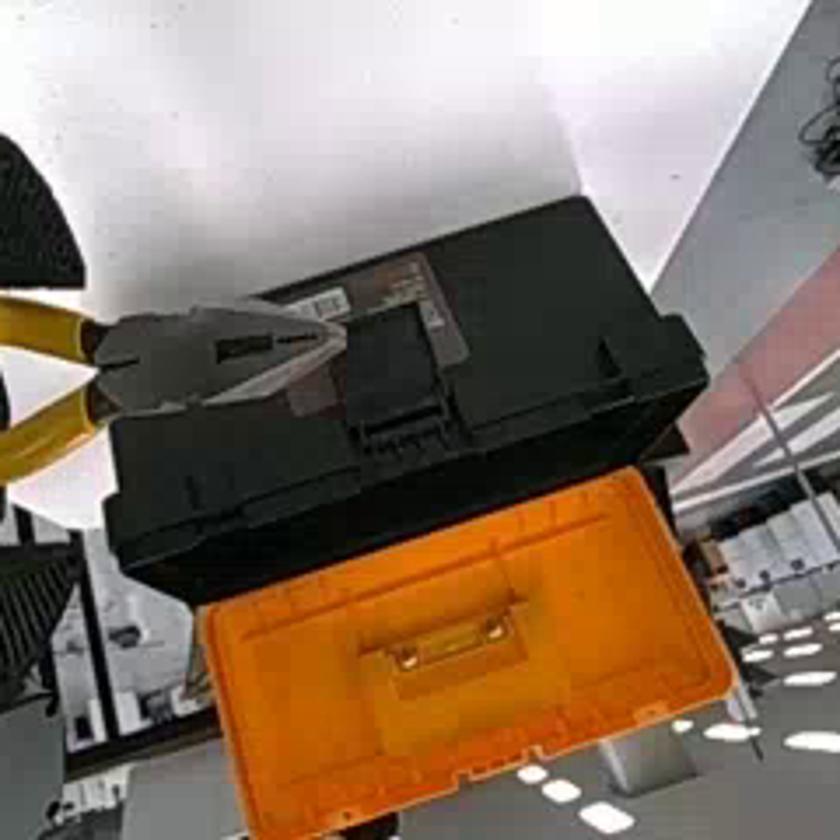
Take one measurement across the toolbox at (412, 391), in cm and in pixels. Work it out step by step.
Actual size ≈ 32.5 cm
Endpoints: (119, 488), (655, 312)
Apparent size = √((655 - 119)² + (488 - 312)²) = 564 px
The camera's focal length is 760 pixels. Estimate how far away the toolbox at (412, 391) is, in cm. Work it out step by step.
Depth = focal length × actual size / apparent size = 760 × 32.5 / 564 = 43.8 cm
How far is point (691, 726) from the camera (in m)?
8.191
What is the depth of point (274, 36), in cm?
31.1
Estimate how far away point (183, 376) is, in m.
0.168
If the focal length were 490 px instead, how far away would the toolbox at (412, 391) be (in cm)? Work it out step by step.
Depth = focal length × actual size / apparent size = 490 × 32.5 / 564 = 28.2 cm
